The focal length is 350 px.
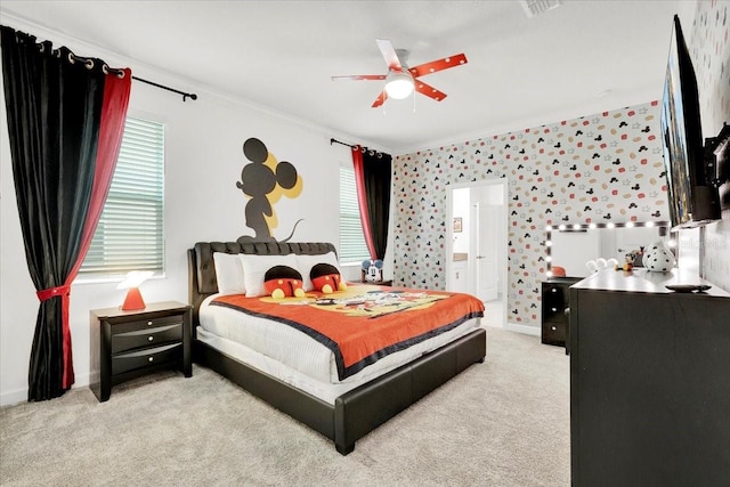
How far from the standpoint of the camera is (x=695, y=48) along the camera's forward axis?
6.75 ft

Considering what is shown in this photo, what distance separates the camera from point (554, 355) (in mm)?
3703

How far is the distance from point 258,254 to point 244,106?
1711 millimetres

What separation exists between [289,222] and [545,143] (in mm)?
3441

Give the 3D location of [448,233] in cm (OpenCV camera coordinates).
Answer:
(132, -16, 547)

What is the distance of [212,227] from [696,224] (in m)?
3.79

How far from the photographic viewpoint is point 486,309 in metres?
6.21

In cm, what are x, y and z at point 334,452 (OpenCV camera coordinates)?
(-17, 119, 198)

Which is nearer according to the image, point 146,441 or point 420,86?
point 146,441

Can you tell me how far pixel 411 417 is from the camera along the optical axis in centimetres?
236

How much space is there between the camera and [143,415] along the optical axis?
238 cm

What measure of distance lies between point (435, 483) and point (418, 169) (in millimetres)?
4802

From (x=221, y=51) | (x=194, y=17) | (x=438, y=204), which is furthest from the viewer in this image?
(x=438, y=204)

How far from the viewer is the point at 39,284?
258cm

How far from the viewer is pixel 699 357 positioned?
1031mm

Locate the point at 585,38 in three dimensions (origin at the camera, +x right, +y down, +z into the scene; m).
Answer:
(1.74, -1.62, 2.73)

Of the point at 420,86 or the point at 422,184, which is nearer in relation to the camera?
the point at 420,86

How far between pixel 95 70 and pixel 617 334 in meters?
3.91

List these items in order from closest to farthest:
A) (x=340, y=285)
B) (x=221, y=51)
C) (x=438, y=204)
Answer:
(x=221, y=51), (x=340, y=285), (x=438, y=204)

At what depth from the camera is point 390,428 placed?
223 centimetres

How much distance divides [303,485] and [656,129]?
4661 mm

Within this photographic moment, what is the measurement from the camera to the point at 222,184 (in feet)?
12.5

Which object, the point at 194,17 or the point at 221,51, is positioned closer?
the point at 194,17
